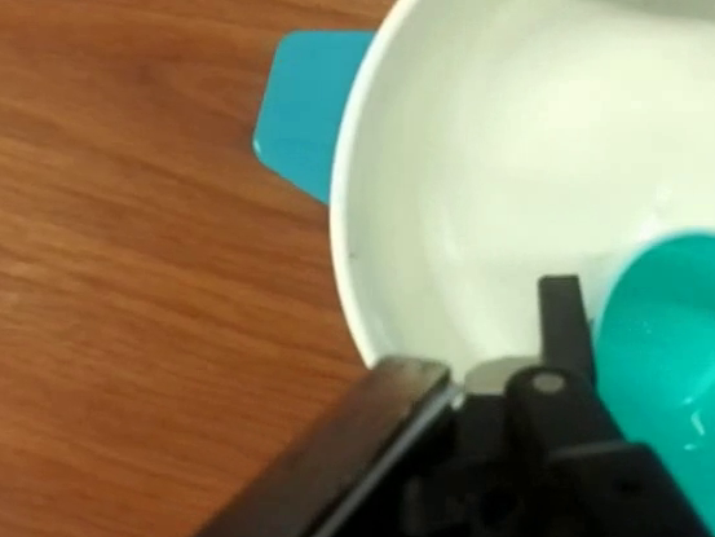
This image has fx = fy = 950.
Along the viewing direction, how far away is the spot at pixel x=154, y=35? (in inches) It's roughly 10.1 inches from the lens.
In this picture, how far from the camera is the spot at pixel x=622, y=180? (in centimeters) It's about 22.2 centimeters away.
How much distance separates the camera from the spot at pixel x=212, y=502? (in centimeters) The depth is 26.6 centimeters.
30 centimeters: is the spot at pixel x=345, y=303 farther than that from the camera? no
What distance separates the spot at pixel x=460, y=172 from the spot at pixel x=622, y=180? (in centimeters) Straight line: 3.9 centimeters.
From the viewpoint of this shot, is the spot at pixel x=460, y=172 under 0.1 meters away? no
